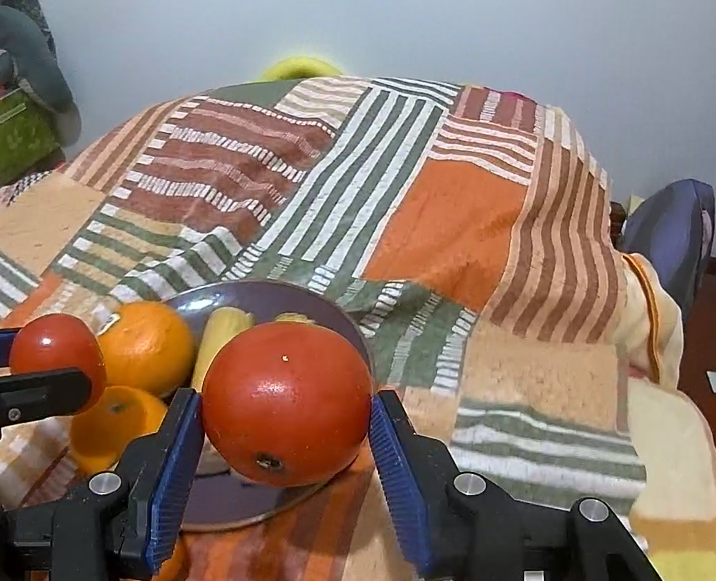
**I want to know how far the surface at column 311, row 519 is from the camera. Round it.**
8 inches

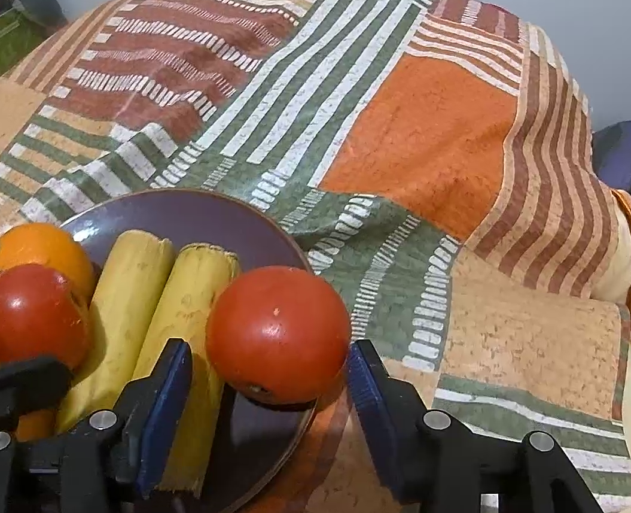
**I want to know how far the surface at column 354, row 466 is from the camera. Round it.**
5 inches

